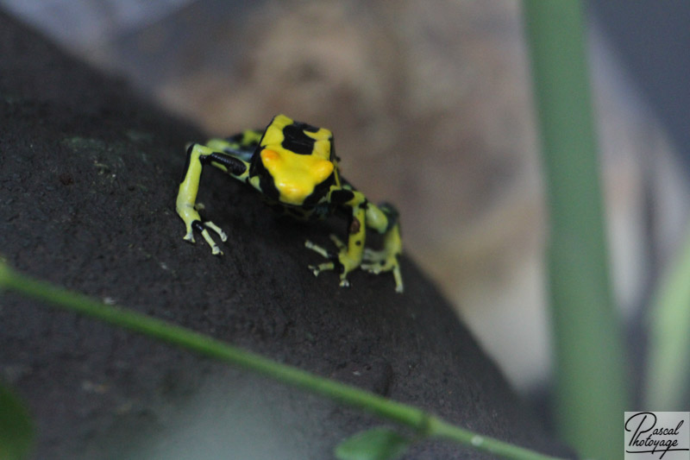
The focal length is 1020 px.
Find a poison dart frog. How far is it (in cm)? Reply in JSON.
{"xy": [296, 192], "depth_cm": 13.6}
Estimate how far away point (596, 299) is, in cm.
17.9
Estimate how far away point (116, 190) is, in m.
0.137
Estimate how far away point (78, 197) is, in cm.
13.4
